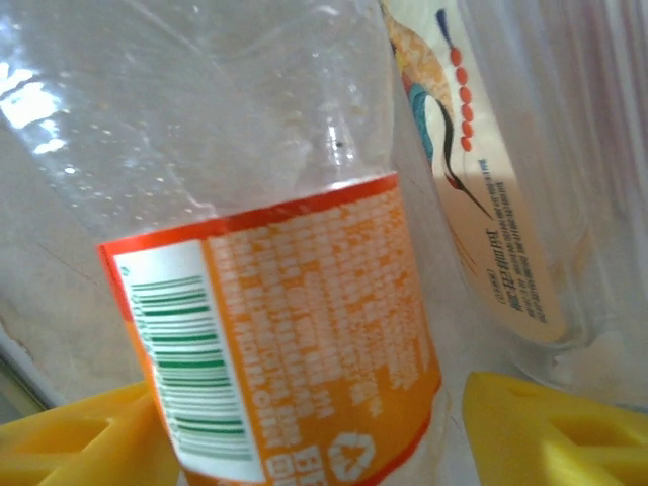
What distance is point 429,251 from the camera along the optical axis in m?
0.111

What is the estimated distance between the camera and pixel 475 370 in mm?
119

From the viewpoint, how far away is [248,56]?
94 millimetres

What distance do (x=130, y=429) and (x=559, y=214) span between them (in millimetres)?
119

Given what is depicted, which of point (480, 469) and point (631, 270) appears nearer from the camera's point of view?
point (480, 469)

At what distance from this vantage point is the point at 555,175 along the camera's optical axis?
0.112 metres

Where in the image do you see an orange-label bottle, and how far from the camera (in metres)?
(294,334), 0.056 metres

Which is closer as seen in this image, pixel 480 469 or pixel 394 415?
pixel 394 415

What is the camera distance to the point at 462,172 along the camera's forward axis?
0.104m

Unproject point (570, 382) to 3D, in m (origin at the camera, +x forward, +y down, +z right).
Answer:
(0.125, 0.044, 0.080)

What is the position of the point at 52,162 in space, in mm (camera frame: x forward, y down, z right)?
(93, -19, -63)

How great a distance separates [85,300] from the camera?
10.2 cm

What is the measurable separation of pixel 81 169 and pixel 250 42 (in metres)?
0.049

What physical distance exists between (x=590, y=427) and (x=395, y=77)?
0.285 feet

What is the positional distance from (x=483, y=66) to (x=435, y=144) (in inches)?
0.90

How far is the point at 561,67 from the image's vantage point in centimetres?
10.7

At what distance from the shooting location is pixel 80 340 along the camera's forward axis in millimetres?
103

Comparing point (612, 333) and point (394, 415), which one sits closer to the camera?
point (394, 415)
